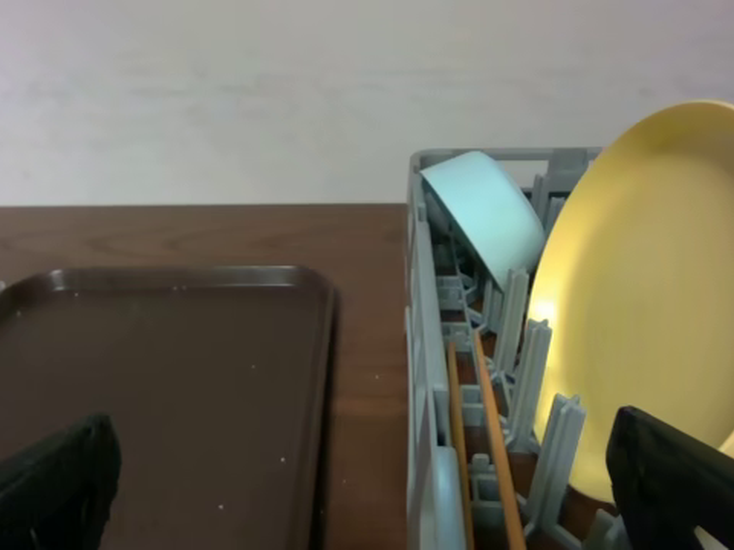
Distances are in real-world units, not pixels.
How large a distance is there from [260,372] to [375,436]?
100 millimetres

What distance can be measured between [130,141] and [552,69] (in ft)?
1.58

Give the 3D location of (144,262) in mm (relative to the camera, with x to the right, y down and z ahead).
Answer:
(-226, -13, 495)

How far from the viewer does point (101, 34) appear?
515mm

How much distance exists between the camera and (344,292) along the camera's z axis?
1.448ft

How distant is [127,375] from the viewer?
13.89 inches

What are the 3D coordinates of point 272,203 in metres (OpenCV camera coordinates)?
(-0.117, -0.088, 0.612)

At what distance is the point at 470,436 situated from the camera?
29.3cm

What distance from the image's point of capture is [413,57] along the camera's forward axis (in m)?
0.52

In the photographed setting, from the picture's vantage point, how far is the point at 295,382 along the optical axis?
0.35 m

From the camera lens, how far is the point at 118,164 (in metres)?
0.59

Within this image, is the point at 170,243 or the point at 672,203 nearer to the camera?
the point at 672,203

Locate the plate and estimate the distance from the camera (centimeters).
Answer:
(678, 291), 23.4 centimeters

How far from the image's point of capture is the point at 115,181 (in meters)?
0.60

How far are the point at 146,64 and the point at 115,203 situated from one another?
0.606 ft

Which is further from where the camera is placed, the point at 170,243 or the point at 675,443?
the point at 170,243

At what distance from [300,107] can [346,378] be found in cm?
33.1

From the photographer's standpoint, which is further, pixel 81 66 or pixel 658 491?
pixel 81 66
